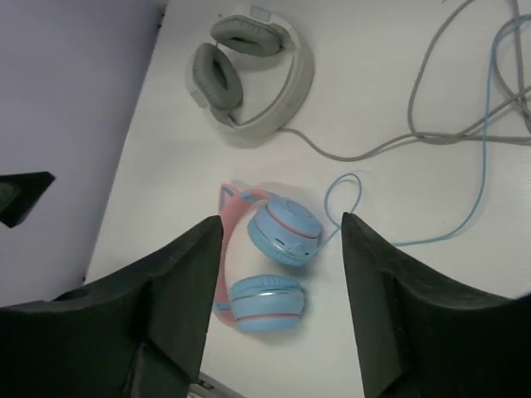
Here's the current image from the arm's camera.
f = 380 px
> Tell me whether the cat ear sits left of the fingers.
1. No
2. Yes
2.
> The headphones seen at (265, 302) sits on which side of the fingers, left or right?
1. left
2. right
1.
> In gripper-forward terms, how far away is the cat ear from the tips?
1. 62 mm
2. 152 mm
3. 238 mm
4. 97 mm
3.
> What's the camera's distance to the headphones seen at (265, 302)?
1. 739 mm
2. 384 mm
2.
